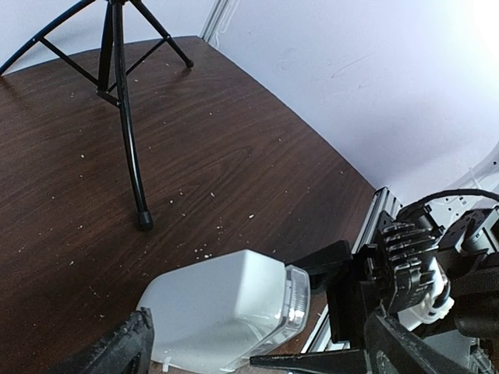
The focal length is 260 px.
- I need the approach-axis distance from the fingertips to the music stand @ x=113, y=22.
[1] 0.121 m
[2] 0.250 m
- 2
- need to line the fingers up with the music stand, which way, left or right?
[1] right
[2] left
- 2
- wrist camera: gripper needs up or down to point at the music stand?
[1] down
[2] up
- 2
